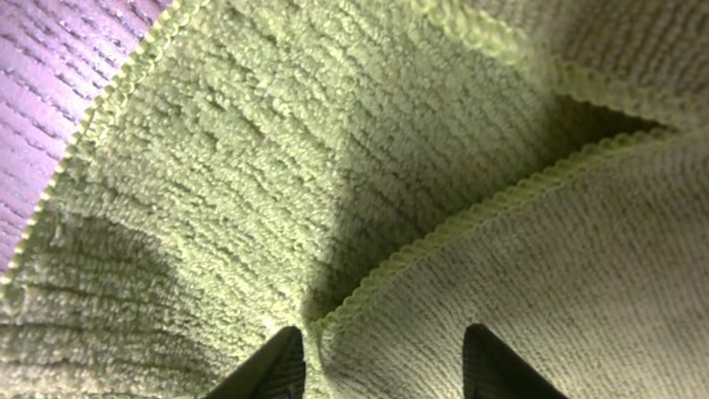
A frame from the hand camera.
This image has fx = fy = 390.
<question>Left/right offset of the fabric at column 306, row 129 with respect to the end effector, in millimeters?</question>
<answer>14 left</answer>
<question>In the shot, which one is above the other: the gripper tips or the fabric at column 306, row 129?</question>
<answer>the fabric at column 306, row 129</answer>
